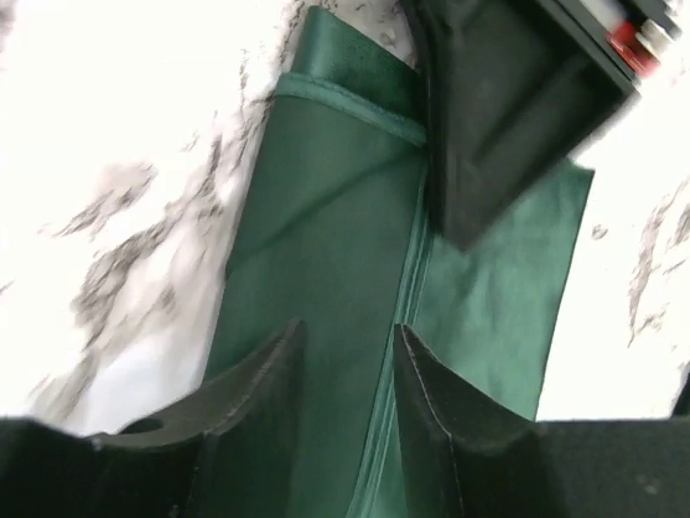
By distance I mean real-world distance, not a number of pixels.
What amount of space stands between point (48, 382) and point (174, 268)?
52 millimetres

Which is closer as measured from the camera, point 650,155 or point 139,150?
point 139,150

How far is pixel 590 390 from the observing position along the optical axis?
0.848 ft

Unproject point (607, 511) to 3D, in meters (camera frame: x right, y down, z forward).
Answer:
(0.017, 0.016, 0.029)

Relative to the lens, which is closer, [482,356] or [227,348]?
[227,348]

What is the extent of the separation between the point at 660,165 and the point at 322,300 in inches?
8.84

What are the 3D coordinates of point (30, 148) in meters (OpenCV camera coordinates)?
(-0.096, -0.034, 0.152)

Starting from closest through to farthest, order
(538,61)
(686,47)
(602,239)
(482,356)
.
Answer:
(538,61), (482,356), (602,239), (686,47)

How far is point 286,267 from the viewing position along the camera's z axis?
175mm

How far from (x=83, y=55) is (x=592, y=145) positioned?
9.14 inches

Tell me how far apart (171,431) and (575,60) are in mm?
155

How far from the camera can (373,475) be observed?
0.633 feet

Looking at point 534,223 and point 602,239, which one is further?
point 602,239

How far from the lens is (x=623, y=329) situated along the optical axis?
10.52 inches

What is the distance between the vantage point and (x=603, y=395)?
26.4 centimetres

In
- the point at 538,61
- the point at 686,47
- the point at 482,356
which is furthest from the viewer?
the point at 686,47

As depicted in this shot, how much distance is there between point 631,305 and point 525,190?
0.14 metres

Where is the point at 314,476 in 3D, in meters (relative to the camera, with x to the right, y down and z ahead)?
(-0.012, 0.083, 0.183)

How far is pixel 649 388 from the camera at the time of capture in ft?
0.92

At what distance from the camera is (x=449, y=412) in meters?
0.08

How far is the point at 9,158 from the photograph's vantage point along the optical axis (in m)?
0.15

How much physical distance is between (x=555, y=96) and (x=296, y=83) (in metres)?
0.09

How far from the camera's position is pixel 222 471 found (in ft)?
0.19
